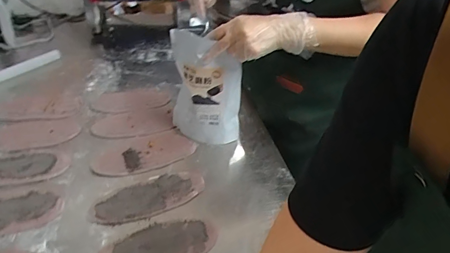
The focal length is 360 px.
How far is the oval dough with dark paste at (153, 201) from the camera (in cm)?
66.5
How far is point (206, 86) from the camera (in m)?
0.727
